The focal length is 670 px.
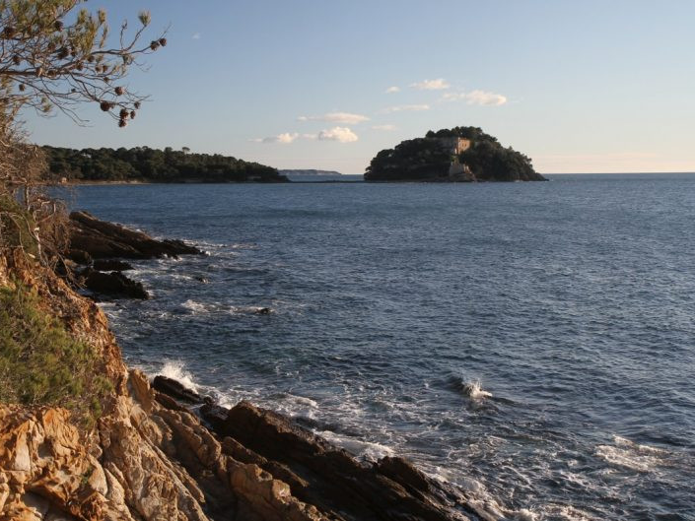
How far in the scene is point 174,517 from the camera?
401 inches

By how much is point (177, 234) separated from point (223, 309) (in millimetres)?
34391

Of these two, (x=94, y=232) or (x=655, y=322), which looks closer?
(x=655, y=322)

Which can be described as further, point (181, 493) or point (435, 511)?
point (435, 511)

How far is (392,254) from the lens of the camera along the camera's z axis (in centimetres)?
5234

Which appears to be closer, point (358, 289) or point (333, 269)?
point (358, 289)

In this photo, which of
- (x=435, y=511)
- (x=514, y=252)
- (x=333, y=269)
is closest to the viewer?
(x=435, y=511)

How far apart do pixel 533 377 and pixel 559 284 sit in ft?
58.2

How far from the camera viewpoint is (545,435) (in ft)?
60.8

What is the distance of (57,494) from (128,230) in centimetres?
4414

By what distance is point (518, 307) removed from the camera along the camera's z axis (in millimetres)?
33321

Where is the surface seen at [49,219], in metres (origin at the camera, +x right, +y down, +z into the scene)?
(-7.37, -1.03, 16.58)

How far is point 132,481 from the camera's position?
33.2ft

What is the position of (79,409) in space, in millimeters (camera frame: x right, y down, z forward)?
(-4089, 2270, 10211)

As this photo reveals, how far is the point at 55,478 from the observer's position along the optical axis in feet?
27.8

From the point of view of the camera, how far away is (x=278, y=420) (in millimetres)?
16616

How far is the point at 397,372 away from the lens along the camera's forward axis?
23.4m

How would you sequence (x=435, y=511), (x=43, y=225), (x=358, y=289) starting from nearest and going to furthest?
(x=435, y=511)
(x=43, y=225)
(x=358, y=289)

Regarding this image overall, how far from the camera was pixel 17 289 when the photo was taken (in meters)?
13.0

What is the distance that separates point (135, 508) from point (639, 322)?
2626 centimetres

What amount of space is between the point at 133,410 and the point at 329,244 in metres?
45.8

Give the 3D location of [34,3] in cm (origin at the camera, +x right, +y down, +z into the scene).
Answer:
(-438, -361, 939)

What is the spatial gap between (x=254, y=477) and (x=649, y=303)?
2779 cm
